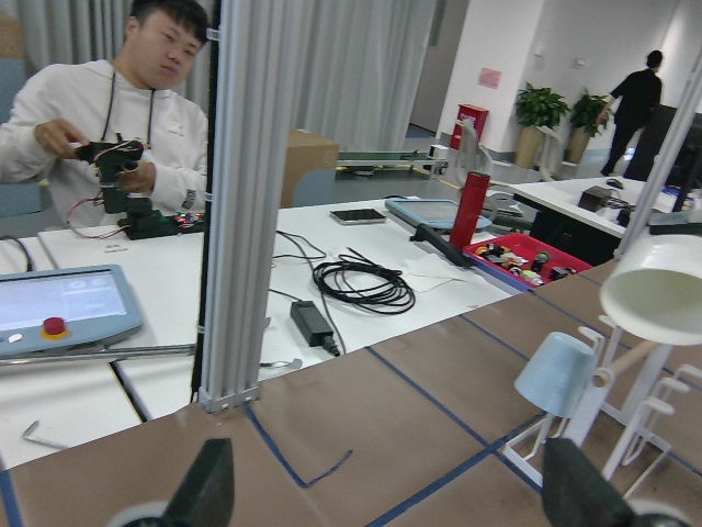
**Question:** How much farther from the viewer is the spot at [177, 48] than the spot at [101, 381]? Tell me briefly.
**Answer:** 1.9 feet more distance.

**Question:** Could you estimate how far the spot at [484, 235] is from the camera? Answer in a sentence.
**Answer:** The camera is 5.0 feet from the spot at [484, 235].

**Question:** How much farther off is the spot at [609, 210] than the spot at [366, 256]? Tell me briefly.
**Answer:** 2.7 feet.

